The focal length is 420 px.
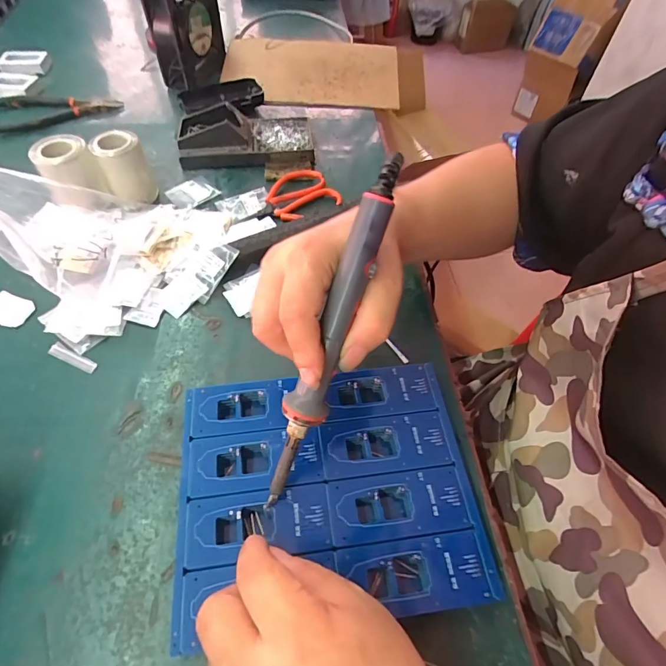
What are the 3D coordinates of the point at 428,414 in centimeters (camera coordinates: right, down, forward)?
(7.2, 6.1, 31.4)

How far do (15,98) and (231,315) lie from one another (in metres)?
0.48

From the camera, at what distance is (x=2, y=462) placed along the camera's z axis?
29.8cm

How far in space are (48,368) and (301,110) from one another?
449 mm

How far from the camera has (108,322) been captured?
36.5cm

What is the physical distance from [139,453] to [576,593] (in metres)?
0.30

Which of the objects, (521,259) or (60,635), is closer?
(60,635)

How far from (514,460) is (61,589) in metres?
0.32

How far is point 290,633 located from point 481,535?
14.6cm

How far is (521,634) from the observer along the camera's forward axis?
0.840 feet

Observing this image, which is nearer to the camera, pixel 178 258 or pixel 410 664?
pixel 410 664

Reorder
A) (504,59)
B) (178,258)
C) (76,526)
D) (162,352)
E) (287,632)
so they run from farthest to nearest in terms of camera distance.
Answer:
(504,59) > (178,258) > (162,352) > (76,526) > (287,632)

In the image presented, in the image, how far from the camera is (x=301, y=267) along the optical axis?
229mm

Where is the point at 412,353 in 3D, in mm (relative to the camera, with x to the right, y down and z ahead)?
(70, 18, 369)

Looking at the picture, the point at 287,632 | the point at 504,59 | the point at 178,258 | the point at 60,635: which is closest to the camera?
the point at 287,632

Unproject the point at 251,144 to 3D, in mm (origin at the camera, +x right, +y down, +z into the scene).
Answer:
(-96, -223, 495)

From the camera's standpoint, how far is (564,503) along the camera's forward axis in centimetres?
28.6

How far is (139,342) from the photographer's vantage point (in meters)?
0.36

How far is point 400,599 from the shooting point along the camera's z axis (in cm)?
24.7

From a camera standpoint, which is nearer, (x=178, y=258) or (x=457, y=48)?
(x=178, y=258)

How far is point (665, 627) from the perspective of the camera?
0.663ft

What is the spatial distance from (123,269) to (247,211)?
0.14 metres

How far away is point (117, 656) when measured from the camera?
0.24 m
